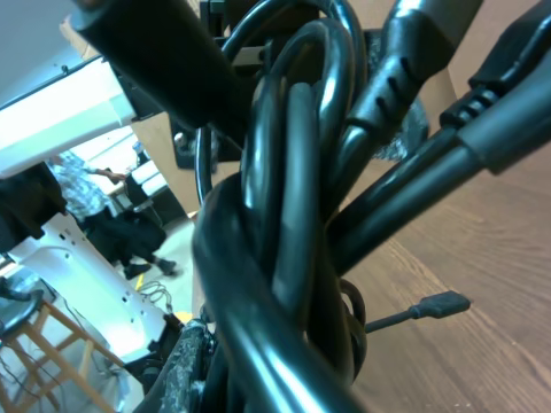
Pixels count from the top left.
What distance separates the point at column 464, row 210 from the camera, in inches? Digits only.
25.9
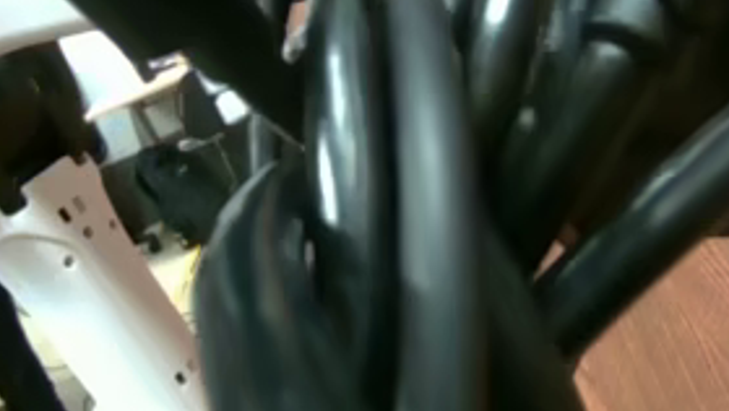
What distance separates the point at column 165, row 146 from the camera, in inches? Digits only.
137.5
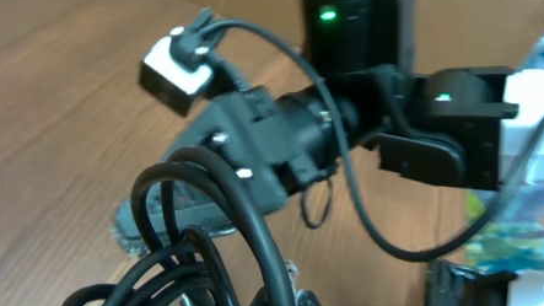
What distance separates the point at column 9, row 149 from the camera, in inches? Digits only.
21.1
